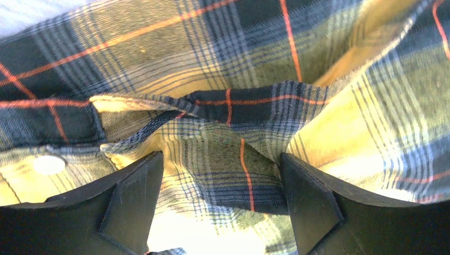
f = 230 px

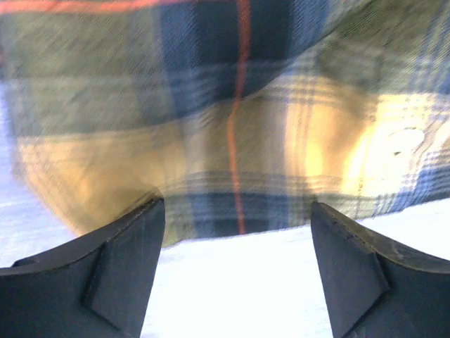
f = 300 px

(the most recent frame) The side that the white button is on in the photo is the right.
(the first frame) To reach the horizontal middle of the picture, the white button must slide right.
